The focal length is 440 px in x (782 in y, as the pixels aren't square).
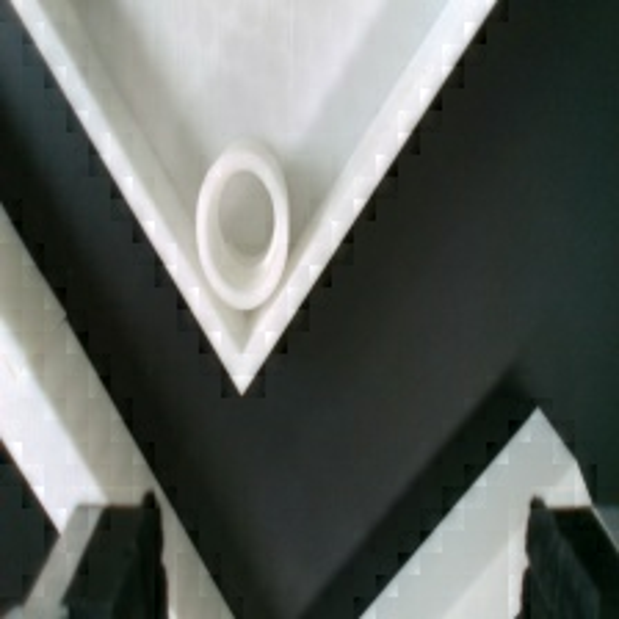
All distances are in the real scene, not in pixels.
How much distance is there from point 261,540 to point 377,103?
0.125 metres

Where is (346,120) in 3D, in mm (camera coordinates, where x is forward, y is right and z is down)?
(178, 13, -42)

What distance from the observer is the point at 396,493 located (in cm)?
20.8

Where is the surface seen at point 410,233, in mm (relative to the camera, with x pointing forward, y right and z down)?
(188, 42, -17)

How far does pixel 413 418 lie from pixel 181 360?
0.348 ft

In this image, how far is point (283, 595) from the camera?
0.214 metres

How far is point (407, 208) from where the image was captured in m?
0.186

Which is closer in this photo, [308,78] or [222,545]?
[308,78]

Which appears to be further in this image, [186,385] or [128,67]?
[186,385]

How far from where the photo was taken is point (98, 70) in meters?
0.163

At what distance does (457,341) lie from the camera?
0.197m

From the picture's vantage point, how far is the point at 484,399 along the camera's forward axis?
20.3 cm

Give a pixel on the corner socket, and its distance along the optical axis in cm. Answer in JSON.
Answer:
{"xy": [241, 222], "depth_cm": 18.2}

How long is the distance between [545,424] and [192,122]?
0.172m

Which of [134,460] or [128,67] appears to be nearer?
[128,67]

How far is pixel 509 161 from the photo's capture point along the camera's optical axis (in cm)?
18.6

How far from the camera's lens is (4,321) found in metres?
0.157

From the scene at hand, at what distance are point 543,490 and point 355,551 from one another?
0.278 feet
